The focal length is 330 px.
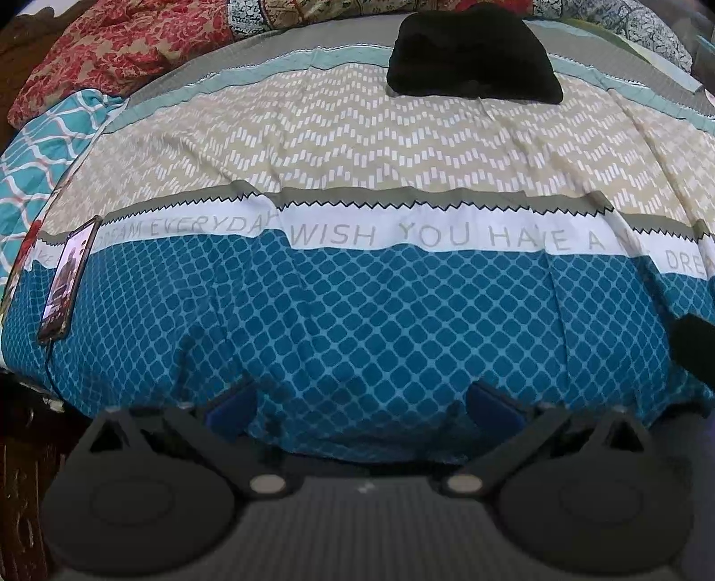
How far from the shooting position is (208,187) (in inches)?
10.60

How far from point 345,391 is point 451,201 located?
0.512 feet

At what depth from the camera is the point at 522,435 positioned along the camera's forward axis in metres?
0.075

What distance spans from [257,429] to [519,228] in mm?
221

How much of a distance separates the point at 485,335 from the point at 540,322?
37 millimetres

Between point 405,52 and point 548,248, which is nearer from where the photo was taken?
point 548,248

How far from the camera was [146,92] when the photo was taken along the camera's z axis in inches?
18.48

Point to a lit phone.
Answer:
(67,281)

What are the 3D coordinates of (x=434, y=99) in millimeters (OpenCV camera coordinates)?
(76, -226, 308)

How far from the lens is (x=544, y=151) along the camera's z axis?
24.3 centimetres

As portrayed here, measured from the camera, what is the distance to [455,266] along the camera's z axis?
20.6 centimetres

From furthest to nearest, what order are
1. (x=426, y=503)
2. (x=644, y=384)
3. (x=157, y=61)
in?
1. (x=157, y=61)
2. (x=644, y=384)
3. (x=426, y=503)

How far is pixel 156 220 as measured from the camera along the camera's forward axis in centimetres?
25.7

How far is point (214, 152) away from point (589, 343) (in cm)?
36.5

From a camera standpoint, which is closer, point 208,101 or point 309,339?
point 309,339

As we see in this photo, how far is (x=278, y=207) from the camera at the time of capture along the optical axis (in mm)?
249

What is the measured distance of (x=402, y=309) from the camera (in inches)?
7.58

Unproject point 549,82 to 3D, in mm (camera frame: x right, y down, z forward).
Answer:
(210, -254, 271)
